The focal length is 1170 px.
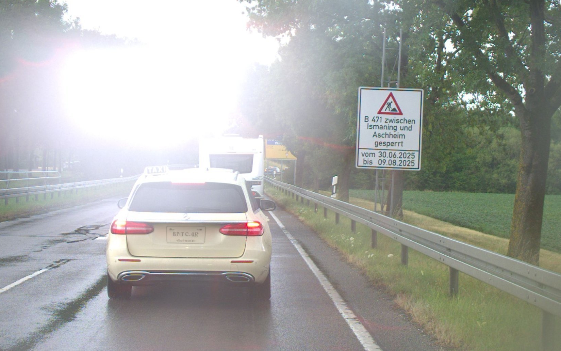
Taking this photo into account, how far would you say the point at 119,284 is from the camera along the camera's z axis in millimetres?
12802

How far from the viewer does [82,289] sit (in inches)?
567

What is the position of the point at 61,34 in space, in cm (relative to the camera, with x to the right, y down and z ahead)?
(-1487, -950, 7892)

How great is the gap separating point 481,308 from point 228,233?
2686 mm

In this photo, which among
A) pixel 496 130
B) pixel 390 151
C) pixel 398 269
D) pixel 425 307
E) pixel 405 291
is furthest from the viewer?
pixel 496 130

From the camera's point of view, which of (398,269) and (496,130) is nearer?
(398,269)

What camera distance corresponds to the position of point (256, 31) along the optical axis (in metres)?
41.7

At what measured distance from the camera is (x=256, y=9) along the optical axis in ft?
141

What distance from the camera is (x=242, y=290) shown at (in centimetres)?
1226

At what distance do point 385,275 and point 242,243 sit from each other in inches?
132

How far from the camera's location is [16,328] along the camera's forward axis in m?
11.1

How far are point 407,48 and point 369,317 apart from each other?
2979 cm

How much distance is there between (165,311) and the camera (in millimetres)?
12150

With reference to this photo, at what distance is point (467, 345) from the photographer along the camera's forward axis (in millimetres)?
9691

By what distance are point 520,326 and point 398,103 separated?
25672mm

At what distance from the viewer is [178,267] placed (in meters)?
12.1

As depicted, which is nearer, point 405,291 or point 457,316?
point 457,316

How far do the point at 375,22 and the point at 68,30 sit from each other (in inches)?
1701

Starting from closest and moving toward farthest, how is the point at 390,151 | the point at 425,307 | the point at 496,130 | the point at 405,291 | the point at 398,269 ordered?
the point at 425,307 → the point at 405,291 → the point at 398,269 → the point at 390,151 → the point at 496,130

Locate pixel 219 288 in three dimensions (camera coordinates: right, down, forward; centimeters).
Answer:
(-63, 117, 1215)

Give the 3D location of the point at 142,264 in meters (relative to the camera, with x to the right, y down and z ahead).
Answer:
(-1.44, 0.91, 12.06)

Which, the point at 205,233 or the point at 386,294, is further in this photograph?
the point at 386,294

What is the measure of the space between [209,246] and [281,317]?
3.46 ft
